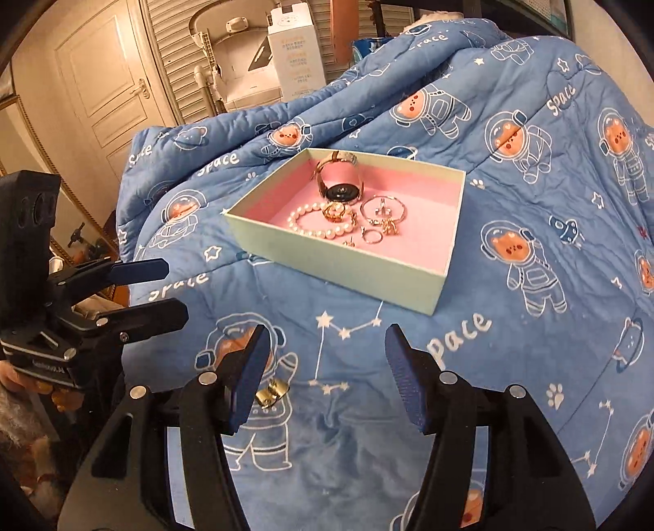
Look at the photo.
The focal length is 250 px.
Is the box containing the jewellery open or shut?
The box containing the jewellery is open.

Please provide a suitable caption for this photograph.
A robotic gripper is positioned over a patterned quilt on which a box of jewellery rests.

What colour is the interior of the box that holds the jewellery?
The interior of the box is pink.

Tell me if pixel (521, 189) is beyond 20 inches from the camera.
No

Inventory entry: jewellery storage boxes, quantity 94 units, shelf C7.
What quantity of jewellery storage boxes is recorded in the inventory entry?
94 units

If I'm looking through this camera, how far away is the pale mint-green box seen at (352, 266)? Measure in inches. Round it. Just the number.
7

